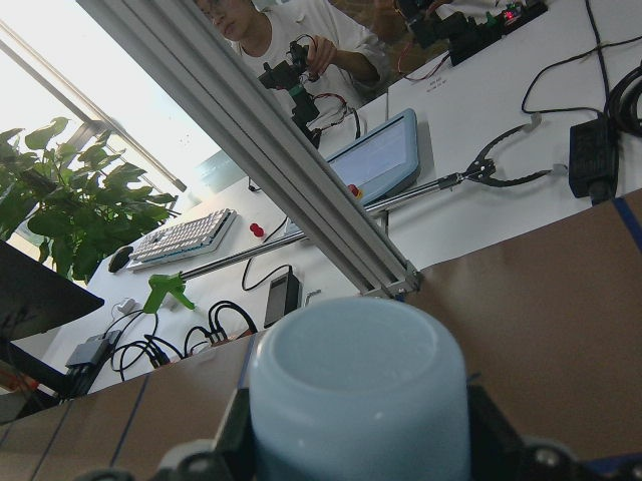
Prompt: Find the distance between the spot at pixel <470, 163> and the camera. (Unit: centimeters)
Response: 75.0 cm

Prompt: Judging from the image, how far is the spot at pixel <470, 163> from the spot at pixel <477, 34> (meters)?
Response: 0.376 m

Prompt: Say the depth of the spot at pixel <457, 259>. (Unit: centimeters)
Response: 52.9 cm

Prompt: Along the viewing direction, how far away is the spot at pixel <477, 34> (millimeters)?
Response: 960 mm

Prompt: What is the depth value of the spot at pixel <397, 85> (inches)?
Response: 43.4 in

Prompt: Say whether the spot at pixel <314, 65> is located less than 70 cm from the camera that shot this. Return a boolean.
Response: false

